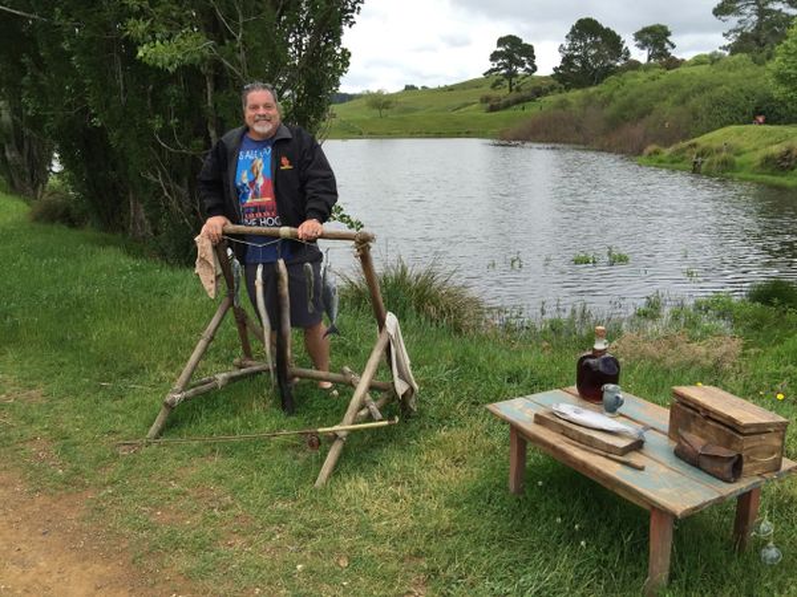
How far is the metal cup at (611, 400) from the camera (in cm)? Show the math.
Endpoints: (613, 383), (613, 414)
Physical span ~ 16.1 cm
Span in pixels = 414 - 383 = 31 px
Focal length ~ 670 px
Distance = focal length * physical span / span in pixels = 670 * 16.1 / 31 = 348.0 cm
